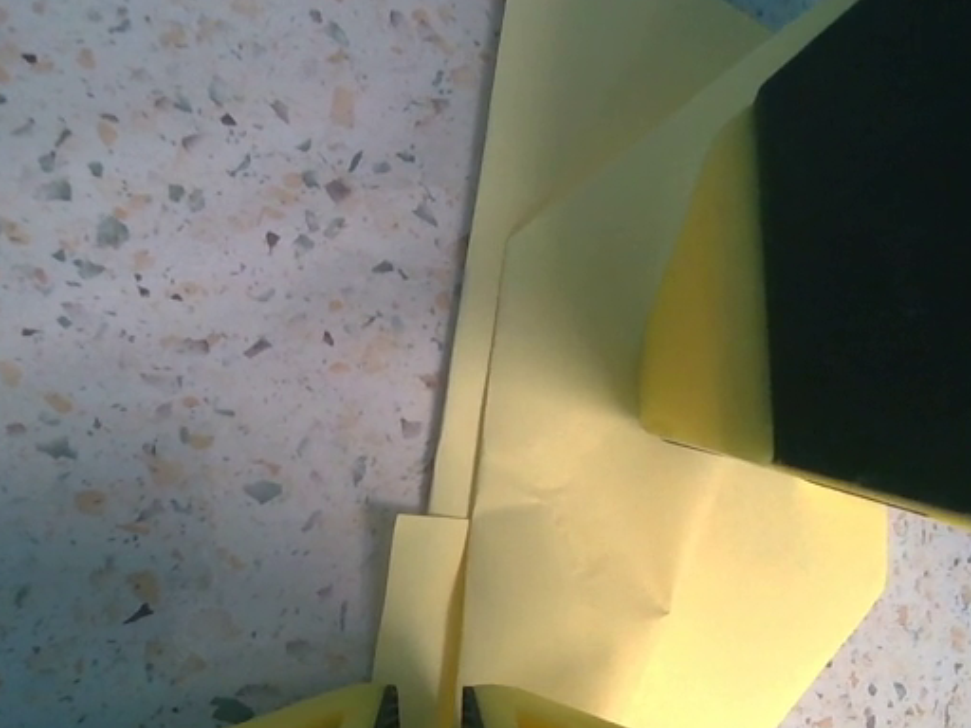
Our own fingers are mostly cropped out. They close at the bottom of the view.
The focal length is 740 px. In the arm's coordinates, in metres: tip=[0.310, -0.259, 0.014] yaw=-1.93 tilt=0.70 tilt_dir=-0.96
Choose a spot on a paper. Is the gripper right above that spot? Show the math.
Paper: pixel (628, 545)
Going straight down, the gripper lands at: (414, 711)
Error right in the picture ≈ 0.034 m
Error up in the picture ≈ 0.021 m
Picture right, in the arm's axes = (cos(yaw), sin(yaw)) = (cos(-1.93), sin(-1.93)) = (-0.352, -0.936)
Picture up, in the arm's axes = (-sin(yaw), cos(yaw)) = (0.936, -0.352)
Move = error right × picture right + error up × picture up = 0.034 × (-0.352, -0.936) + 0.021 × (0.936, -0.352) = (0.008, -0.039) m
Goal = tip + move = (0.310, -0.259) + (0.008, -0.039) = (0.318, -0.298) m
Length of the move = √(0.008² + (-0.039)²) = 0.040 m
Lined up (within 0.02 m)? 0.040 ≥ 0.02, so no
